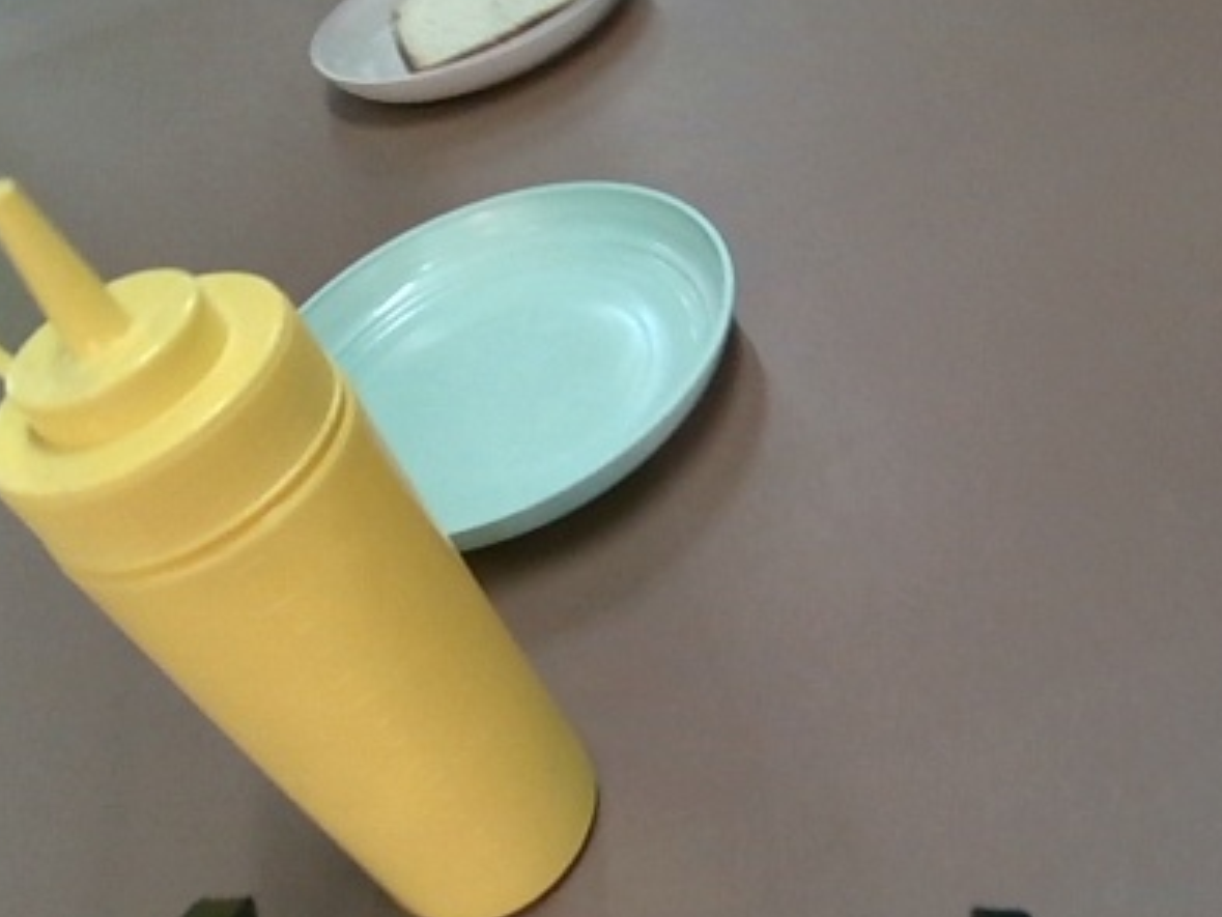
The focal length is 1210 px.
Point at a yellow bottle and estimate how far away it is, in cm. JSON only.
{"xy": [181, 442], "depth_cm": 19.9}
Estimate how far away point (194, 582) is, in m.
0.215
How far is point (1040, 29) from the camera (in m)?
0.542
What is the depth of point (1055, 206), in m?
0.450
